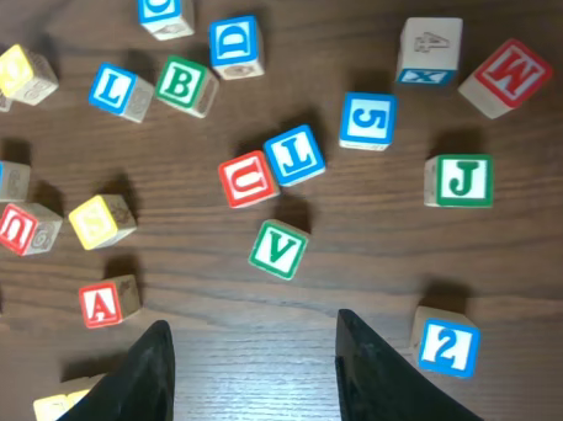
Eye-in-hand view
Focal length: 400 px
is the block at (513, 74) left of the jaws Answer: No.
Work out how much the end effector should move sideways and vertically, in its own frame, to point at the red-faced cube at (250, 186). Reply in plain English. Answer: To center the red-faced cube at (250, 186) on the tool axis, the gripper moves 0.004 m right and 0.026 m down.
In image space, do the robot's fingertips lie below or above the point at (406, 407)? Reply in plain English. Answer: In the picture, the robot's fingertips are above the point at (406, 407).
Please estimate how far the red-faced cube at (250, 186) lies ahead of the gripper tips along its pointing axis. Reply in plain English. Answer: The gripper's remaining advance to be level with the red-faced cube at (250, 186) is 0.166 m.
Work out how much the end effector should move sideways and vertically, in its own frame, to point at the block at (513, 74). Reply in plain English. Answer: The in-plane displacement from the gripper axis to the block at (513, 74) amounts to 0.150 m right and 0.044 m up.
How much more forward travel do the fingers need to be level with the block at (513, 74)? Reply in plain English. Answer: To be level with the block at (513, 74), the gripper must still advance 0.161 m.
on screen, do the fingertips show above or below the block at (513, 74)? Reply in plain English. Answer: In the picture, the fingertips are below the block at (513, 74).
